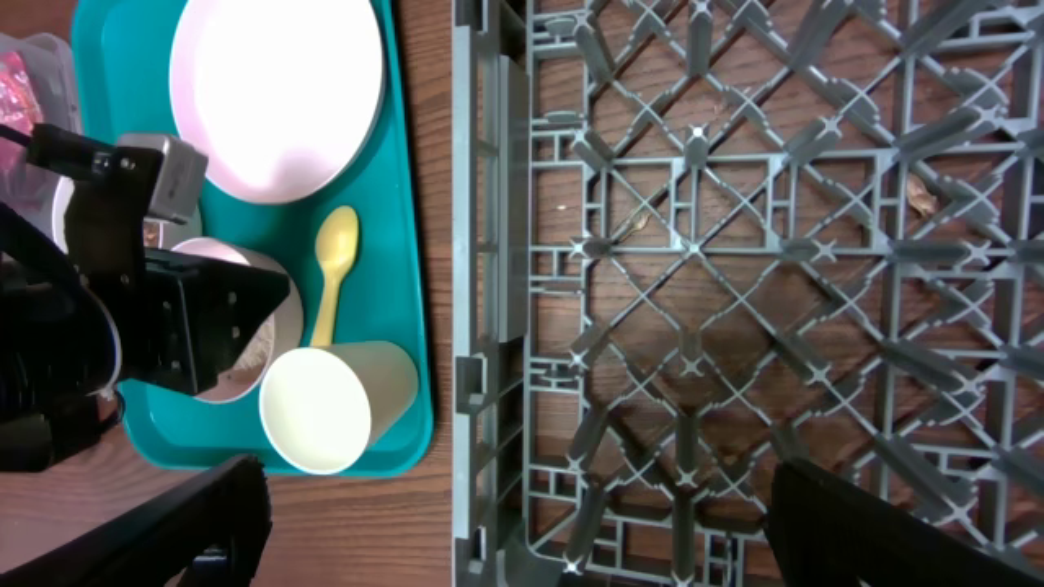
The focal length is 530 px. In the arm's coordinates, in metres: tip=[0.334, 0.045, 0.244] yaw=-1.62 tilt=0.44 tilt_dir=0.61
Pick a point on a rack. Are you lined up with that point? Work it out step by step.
Rack: at (702, 294)
Going straight down, the gripper lands at: (630, 316)
Offset right in the picture ≈ 0.042 m
Offset up in the picture ≈ 0.015 m
Picture right, in the arm's axes = (cos(yaw), sin(yaw)) = (cos(-1.62), sin(-1.62)) = (-0.049, -0.999)
Picture up, in the arm's axes = (-sin(yaw), cos(yaw)) = (0.999, -0.049)
Move = offset right * picture right + offset up * picture up = 0.042 * (-0.049, -0.999) + 0.015 * (0.999, -0.049) = (0.013, -0.043) m
Goal = tip + move = (0.334, 0.045) + (0.013, -0.043) = (0.347, 0.002) m
Distance to move = sqrt(0.013^2 + (-0.043)^2) = 0.045 m
Lined up (within 0.02 m)? 0.045 >= 0.02, so no
